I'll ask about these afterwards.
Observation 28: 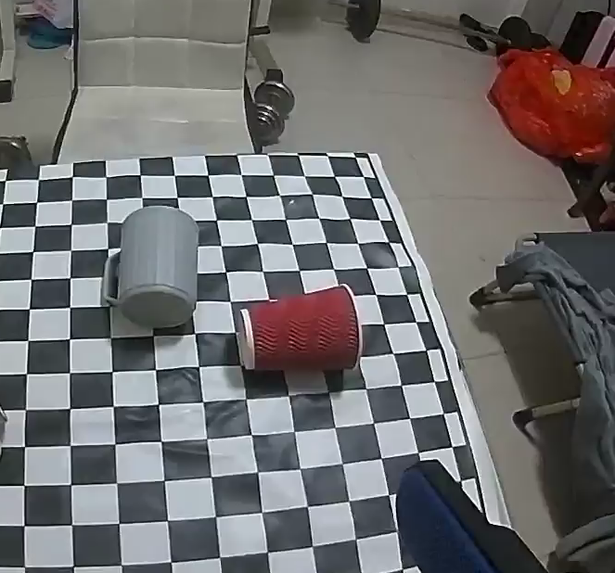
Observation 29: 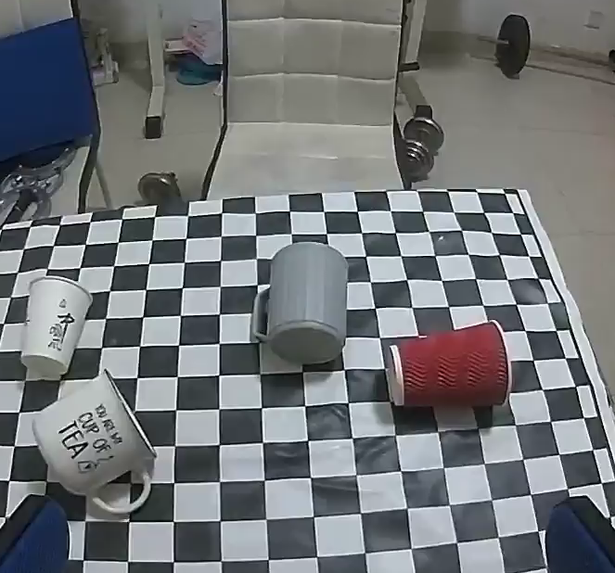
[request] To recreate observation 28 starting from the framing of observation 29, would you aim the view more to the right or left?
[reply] right
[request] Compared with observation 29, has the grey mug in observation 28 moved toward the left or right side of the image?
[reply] left
